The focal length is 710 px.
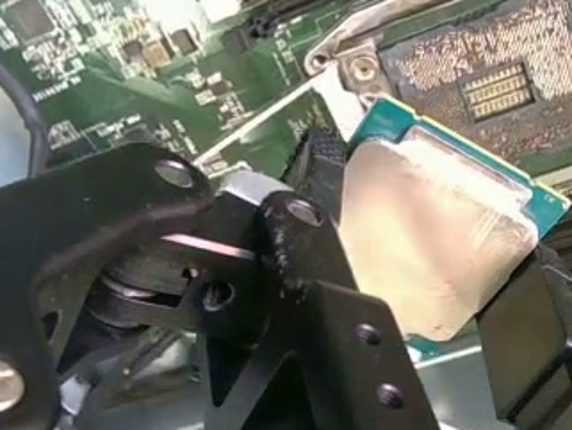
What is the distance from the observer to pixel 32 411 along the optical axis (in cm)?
6.3

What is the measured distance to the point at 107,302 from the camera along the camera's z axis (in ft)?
0.332

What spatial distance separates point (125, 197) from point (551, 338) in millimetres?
77

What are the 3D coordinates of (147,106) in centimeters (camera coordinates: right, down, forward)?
(-4.3, -3.4, 23.3)

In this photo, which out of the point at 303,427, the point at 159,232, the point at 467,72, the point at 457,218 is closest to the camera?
the point at 303,427

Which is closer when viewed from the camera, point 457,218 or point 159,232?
point 159,232

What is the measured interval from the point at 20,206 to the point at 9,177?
19.5 centimetres

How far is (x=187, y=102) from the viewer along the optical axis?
9.05 inches

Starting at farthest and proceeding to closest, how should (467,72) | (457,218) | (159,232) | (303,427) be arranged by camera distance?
(467,72)
(457,218)
(159,232)
(303,427)

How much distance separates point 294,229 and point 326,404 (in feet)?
0.121

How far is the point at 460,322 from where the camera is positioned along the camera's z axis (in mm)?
152

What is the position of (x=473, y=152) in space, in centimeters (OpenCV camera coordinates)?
(3.6, -1.2, 13.3)

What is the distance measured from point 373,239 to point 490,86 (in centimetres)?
9.3

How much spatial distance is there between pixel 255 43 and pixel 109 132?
59 mm

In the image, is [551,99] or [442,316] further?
[551,99]

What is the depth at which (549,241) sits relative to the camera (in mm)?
235

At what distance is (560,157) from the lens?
0.221 m

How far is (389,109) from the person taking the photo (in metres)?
0.132

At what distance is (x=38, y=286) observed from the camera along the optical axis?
0.254 ft

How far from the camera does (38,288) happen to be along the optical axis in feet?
0.253

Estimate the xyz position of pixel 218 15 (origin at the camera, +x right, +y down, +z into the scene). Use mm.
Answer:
(-17, -53, 195)

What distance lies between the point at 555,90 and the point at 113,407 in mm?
235

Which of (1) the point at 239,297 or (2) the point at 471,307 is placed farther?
(2) the point at 471,307
